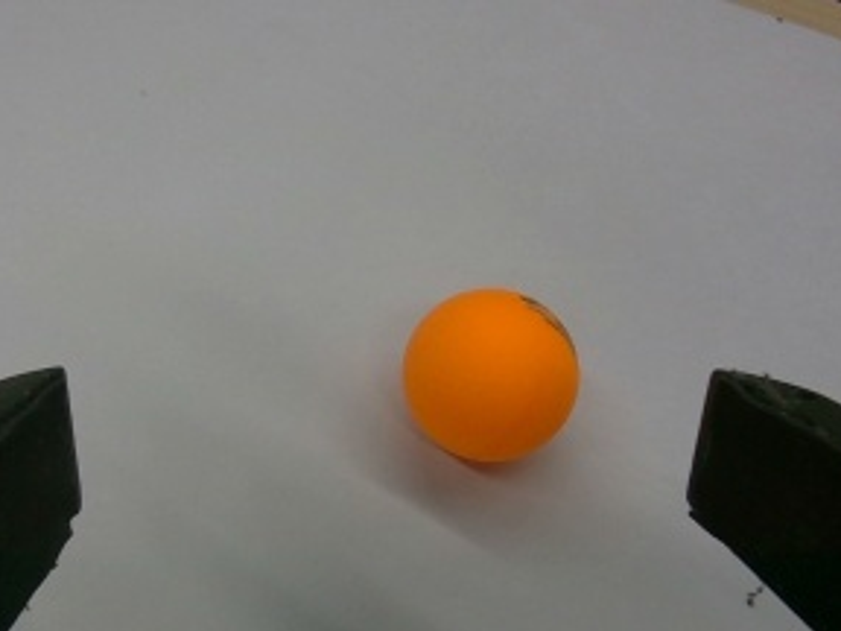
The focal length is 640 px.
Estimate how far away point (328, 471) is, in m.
0.159
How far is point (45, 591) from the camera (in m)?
0.140
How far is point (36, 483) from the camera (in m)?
0.074
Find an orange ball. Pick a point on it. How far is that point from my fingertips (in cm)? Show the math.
Where the fingertips would meet: pixel (379, 386), depth ≈ 11.2 cm
Orange ball: pixel (492, 378), depth ≈ 13.5 cm
Forward = object depth - fingertip depth = 13.5 - 11.2 = 2.3 cm
Right of the fingertips ≈ 2.6 cm
Down from the fingertips ≈ 0.0 cm
Total distance = sqrt(forward^2 + right^2 + down^2) = sqrt(2.3^2 + 2.6^2 + 0.0^2) = 3.5 cm
